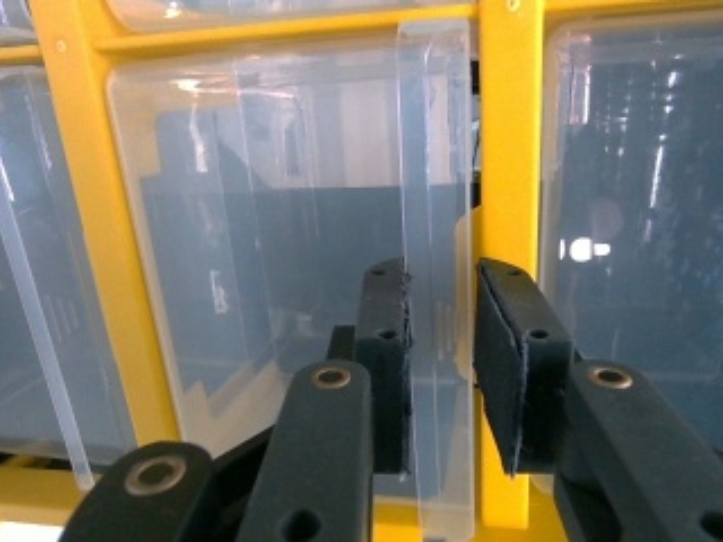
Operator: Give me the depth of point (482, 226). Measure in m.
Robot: 0.085 meters
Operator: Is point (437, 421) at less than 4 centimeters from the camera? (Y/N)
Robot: N
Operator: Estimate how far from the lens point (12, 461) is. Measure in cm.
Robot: 16.4 centimeters
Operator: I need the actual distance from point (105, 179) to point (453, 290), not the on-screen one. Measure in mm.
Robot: 70 millimeters
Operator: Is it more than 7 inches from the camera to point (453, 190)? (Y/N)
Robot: N
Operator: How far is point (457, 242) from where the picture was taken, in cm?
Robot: 8.2 centimeters
